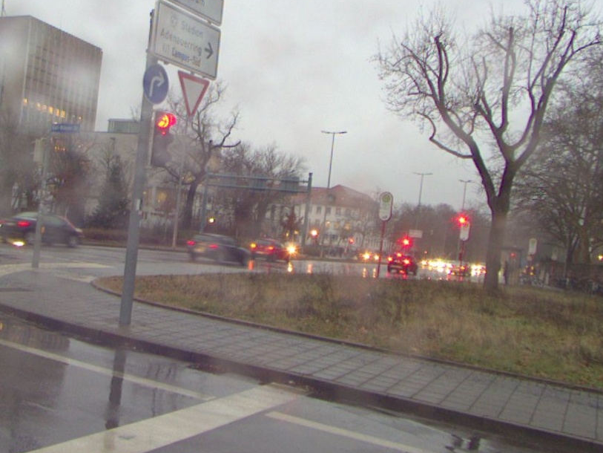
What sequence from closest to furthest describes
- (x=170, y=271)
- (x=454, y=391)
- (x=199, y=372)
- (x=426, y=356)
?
(x=199, y=372) < (x=454, y=391) < (x=426, y=356) < (x=170, y=271)

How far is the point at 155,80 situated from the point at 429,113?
18.1 m

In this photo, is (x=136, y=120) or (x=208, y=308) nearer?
(x=136, y=120)

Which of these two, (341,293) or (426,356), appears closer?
(426,356)

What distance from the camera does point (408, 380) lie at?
9.50 meters

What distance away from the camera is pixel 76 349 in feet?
28.8

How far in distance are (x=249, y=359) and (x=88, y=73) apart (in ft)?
15.8

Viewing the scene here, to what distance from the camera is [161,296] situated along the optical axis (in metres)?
14.1

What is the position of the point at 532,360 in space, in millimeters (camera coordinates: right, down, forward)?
(3316, 1913, 11654)

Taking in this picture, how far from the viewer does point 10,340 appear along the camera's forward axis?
8742mm

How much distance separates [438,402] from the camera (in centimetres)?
851

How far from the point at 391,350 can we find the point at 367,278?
11.5m

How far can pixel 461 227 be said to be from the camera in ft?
150

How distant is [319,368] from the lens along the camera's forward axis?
9.39 meters

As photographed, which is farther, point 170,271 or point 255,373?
point 170,271

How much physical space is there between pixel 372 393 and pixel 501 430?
1346 mm

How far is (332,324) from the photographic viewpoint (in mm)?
12932

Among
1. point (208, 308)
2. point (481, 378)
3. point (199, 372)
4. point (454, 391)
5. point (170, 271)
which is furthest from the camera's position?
point (170, 271)

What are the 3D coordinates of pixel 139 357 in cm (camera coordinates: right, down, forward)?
(-201, 156, 883)

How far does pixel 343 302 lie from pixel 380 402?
714 centimetres

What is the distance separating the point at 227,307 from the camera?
538 inches

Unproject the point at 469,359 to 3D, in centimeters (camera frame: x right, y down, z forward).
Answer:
(237, 186, 1131)

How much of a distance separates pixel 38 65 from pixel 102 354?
176 inches
